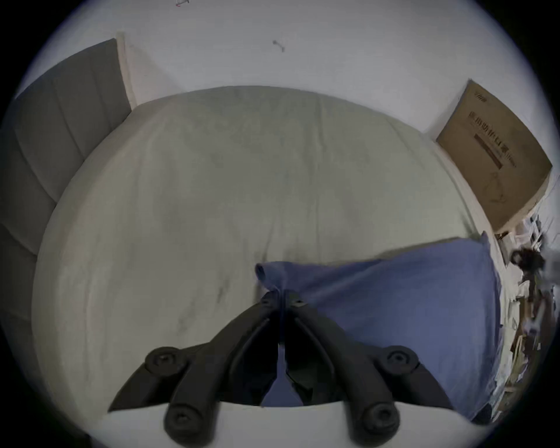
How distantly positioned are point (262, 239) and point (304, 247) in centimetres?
4.2

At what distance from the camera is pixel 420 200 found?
0.768ft

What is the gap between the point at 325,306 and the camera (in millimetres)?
146

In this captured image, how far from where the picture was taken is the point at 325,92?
1.582 ft

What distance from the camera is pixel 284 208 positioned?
0.600 ft

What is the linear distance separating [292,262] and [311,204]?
7.4cm

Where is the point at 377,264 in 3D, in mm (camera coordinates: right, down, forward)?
(111, 45, 164)

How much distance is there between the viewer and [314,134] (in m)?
0.281

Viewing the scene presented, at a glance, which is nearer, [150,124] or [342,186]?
[342,186]

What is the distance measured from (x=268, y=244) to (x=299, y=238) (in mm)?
32

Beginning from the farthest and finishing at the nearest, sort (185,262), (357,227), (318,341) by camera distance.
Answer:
(357,227) → (185,262) → (318,341)

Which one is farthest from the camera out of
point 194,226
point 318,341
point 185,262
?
point 194,226

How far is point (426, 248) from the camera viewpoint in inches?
7.15

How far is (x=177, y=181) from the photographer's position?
18.7 centimetres

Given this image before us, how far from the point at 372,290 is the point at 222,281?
0.511ft

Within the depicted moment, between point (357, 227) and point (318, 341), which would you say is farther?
point (357, 227)

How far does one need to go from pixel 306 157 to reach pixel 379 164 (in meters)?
0.149

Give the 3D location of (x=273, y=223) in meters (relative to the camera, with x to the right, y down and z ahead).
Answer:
(-0.007, -0.002, 0.172)

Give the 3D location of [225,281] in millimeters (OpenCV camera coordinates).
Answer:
(-48, 50, 136)

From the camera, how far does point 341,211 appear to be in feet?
0.626

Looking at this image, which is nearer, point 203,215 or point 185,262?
point 185,262

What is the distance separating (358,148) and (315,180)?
0.515 ft

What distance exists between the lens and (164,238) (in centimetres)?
14.7
